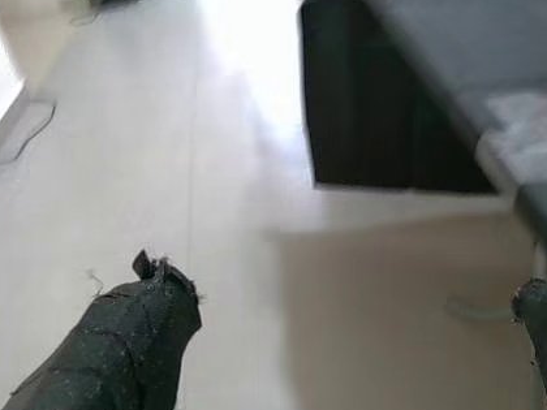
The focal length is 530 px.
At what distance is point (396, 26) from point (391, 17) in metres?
0.02

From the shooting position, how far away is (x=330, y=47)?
0.82 metres

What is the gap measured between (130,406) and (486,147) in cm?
26.6

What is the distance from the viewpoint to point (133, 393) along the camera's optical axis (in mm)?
75

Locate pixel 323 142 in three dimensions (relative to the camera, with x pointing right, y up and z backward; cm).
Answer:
(9.2, 11.2, -95.9)

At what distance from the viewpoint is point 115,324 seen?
8.0cm

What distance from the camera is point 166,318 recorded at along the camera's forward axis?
0.09 metres

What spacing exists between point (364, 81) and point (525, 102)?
0.55 meters

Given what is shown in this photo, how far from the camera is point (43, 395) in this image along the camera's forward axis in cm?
6.6

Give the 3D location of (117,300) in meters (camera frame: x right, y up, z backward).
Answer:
(-0.025, -0.015, -0.087)

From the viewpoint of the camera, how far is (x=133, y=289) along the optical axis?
91 millimetres

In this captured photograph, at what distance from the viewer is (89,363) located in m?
0.07

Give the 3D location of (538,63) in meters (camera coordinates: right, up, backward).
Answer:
(0.185, 0.099, -0.356)

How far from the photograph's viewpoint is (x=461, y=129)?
0.33m

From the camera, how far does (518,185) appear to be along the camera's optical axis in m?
0.26

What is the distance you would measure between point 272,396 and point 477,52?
0.67 meters
